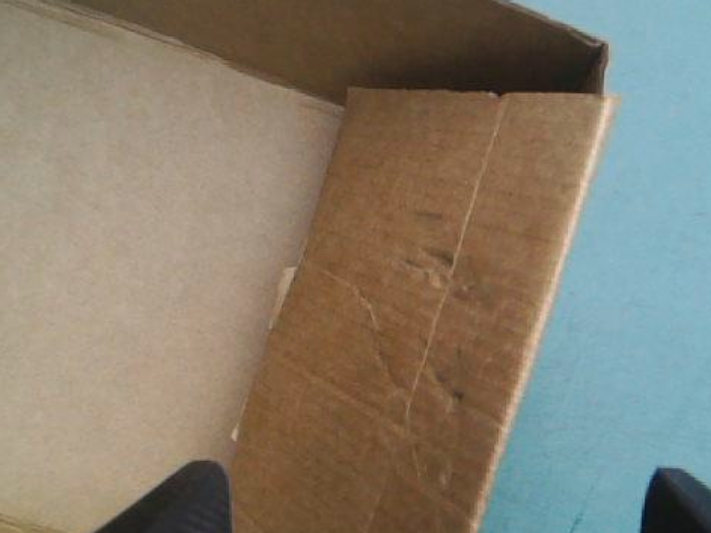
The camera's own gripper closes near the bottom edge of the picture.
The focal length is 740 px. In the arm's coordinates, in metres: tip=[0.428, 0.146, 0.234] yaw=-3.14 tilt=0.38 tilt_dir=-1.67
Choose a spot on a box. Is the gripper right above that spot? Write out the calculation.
Box: at (160, 152)
Going straight down, the gripper lands at: (424, 465)
Offset right in the picture ≈ -0.092 m
Offset up in the picture ≈ 0.092 m
Picture right, in the arm's axes = (cos(yaw), sin(yaw)) = (cos(-3.14), sin(-3.14)) = (-1.000, -0.002)
Picture up, in the arm's axes = (-sin(yaw), cos(yaw)) = (0.002, -1.000)
Move = offset right * picture right + offset up * picture up = -0.092 * (-1.000, -0.002) + 0.092 * (0.002, -1.000) = (0.092, -0.092) m
Target = tip + move = (0.428, 0.146) + (0.092, -0.092) = (0.520, 0.054) m
Distance to move = sqrt(0.092^2 + (-0.092)^2) = 0.130 m
Lined up (within 0.02 m)? 0.130 >= 0.02, so no
